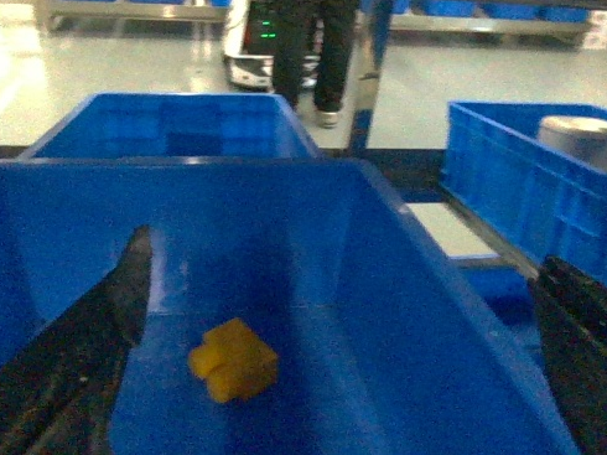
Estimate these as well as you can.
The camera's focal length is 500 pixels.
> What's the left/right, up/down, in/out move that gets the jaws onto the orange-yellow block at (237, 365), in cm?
left: 5.5 cm, then down: 28.9 cm, then forward: 20.4 cm
